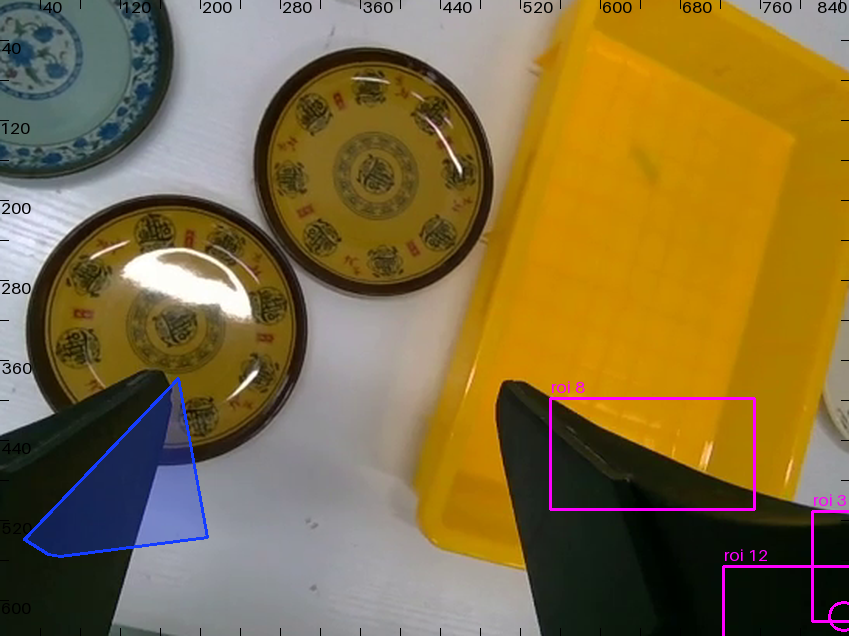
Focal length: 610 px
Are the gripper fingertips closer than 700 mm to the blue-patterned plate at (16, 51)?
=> Yes.
